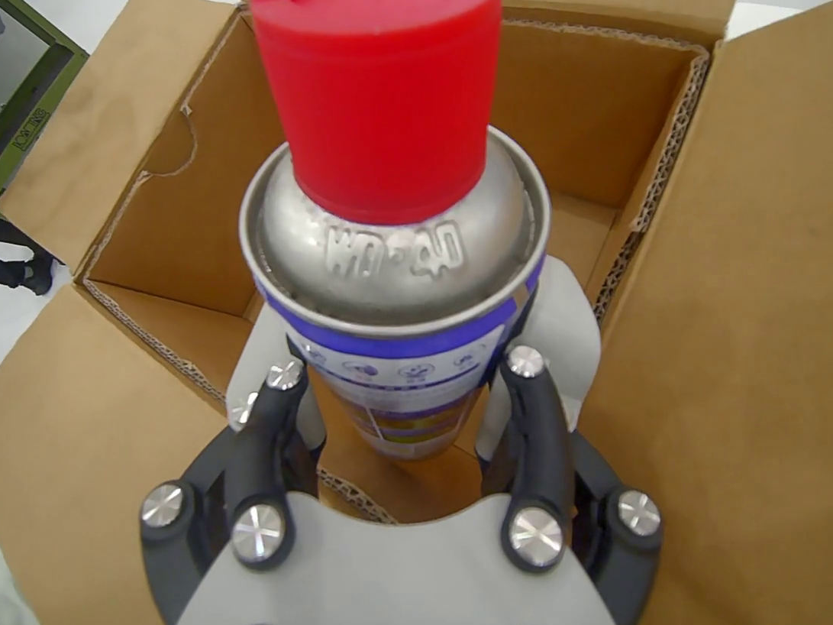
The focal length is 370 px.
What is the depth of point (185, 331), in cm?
24.6
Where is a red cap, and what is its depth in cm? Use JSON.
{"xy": [379, 43], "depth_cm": 4.0}
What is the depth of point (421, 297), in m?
0.062
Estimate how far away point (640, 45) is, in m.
0.154
